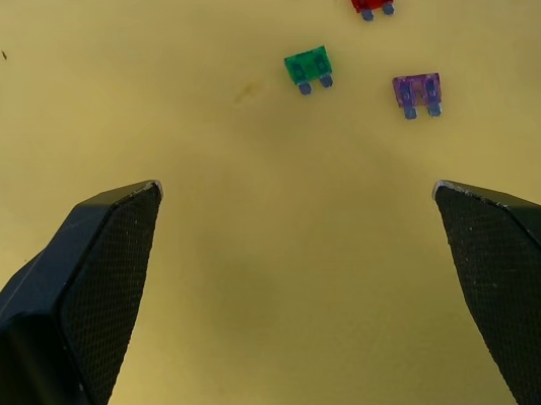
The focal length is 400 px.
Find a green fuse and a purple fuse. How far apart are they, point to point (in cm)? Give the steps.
Green fuse: at (309, 66), depth ~ 17.7 cm
Purple fuse: at (414, 89), depth ~ 16.8 cm
Gap in the image plane ~ 4.5 cm
Depth gap = 17.7 - 16.8 = 0.9 cm
Total distance = sqrt(gap in the image plane**2 + depth gap**2) = sqrt(4.5**2 + 0.9**2) = 4.6 cm
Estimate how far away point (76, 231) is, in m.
0.067
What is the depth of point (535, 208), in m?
0.074
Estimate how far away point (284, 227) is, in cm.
14.3
